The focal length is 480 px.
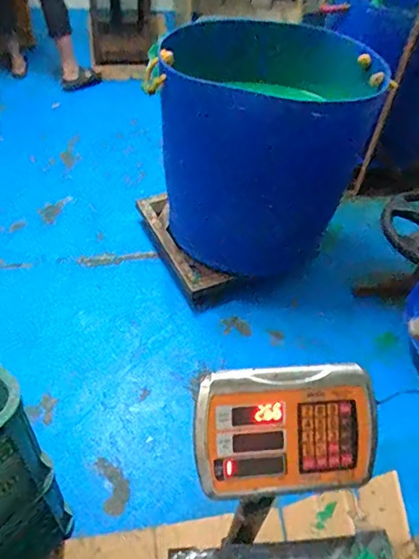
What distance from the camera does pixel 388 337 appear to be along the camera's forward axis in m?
1.481

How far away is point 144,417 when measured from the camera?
134.3 centimetres

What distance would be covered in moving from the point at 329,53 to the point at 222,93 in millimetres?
488

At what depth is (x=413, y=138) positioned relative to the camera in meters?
1.913

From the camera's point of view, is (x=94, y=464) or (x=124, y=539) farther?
(x=94, y=464)

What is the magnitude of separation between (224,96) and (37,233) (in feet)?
2.971

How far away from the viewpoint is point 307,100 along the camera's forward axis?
126.8 cm

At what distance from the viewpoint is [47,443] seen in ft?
4.143

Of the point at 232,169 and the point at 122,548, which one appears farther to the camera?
the point at 232,169

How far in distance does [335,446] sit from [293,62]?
54.33 inches

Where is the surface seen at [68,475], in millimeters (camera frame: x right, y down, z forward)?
(-356, 493, 1216)

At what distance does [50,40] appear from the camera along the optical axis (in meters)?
2.444

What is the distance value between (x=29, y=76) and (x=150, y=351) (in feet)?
5.543

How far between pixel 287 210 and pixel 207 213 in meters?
0.253

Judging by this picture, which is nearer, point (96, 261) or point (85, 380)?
point (85, 380)

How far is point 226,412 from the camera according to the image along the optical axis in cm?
62.4

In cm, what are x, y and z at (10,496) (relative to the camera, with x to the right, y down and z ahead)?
(-33.0, 36.1, 80.2)

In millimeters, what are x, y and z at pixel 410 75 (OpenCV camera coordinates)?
(726, -735, 1741)

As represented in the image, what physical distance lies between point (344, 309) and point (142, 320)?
65.6cm

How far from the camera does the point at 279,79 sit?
1675 millimetres

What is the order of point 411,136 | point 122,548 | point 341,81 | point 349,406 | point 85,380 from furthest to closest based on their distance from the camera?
point 411,136 > point 341,81 > point 85,380 > point 122,548 > point 349,406

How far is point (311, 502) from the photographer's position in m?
1.155

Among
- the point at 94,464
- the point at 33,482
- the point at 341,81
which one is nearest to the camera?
the point at 33,482
